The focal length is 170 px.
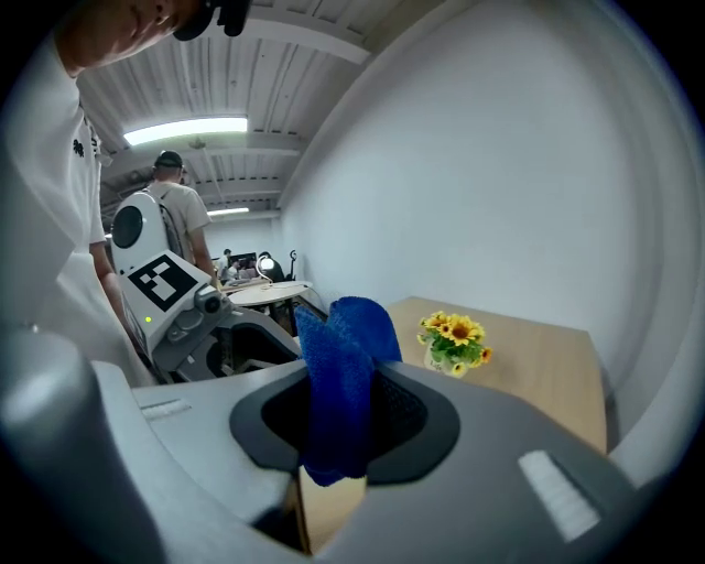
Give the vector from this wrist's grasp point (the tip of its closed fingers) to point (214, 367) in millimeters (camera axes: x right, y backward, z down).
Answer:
(-120, -9, 29)

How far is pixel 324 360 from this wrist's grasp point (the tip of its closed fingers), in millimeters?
27

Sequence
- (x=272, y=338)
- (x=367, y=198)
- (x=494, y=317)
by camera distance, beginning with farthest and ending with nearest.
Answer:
(x=367, y=198) → (x=494, y=317) → (x=272, y=338)

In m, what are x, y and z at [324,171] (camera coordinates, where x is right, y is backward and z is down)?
(-0.336, -1.740, -1.255)

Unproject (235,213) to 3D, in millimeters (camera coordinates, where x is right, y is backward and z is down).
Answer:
(-3179, -3774, -1761)

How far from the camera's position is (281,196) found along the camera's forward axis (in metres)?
3.387

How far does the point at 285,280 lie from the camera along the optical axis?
2.767m

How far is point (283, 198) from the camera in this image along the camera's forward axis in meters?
3.453

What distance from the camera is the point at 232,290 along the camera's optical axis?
1905 mm

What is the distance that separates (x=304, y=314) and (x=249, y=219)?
529.8cm

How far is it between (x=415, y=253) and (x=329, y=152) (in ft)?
4.926

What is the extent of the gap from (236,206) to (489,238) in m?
5.467

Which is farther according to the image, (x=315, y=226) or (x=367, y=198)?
(x=315, y=226)

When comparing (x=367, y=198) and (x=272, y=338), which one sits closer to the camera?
(x=272, y=338)

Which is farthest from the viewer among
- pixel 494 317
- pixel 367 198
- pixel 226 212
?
pixel 226 212

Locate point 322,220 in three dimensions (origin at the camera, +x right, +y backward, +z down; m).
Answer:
(-0.390, -2.015, -0.726)

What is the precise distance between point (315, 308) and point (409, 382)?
290.7 centimetres

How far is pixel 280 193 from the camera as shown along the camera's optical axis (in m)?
3.494

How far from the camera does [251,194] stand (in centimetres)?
374.3

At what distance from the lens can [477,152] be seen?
557 millimetres

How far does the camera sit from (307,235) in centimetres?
253.0

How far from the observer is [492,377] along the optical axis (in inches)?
12.95

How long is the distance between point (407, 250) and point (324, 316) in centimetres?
185.4

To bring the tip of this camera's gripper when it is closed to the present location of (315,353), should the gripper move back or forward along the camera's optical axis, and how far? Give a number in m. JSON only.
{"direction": "back", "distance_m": 0.022}

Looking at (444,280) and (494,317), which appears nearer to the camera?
(494,317)

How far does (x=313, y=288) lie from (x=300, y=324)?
276.6cm

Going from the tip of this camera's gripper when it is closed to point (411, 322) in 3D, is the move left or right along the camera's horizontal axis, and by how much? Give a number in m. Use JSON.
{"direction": "right", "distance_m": 0.279}
